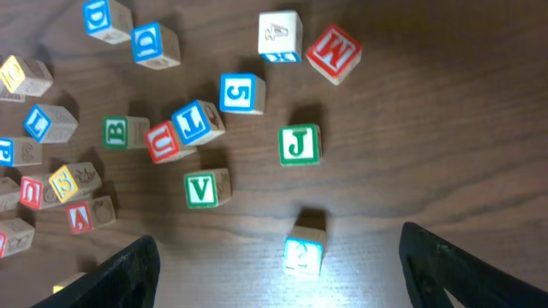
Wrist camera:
The forward distance from the fingertips along the gripper's axis to the yellow block at pixel x=62, y=180 is 17 centimetres.
The gap from the gripper tips to the green-lettered block at pixel x=300, y=142 is around 13 centimetres.
Measured left/right from the fingertips, the yellow block at pixel x=62, y=180 sits 22 centimetres left.
